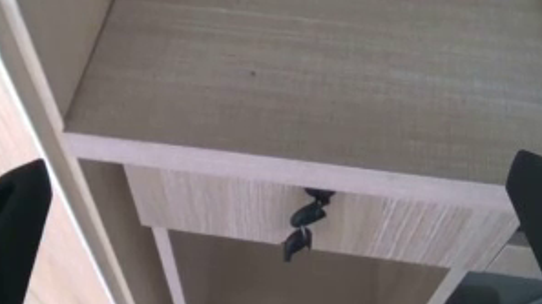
How far does the spot at pixel <97, 46> lie from the point of view of this shot?
That's 41.8 cm.
Based on this photo, what's the distance between the spot at pixel <446, 288> and the spot at pixel <117, 199>?
Straight line: 30.4 cm.
Tell me the distance from the viewpoint to the spot at pixel <117, 199>.
Close to 48.9 cm.
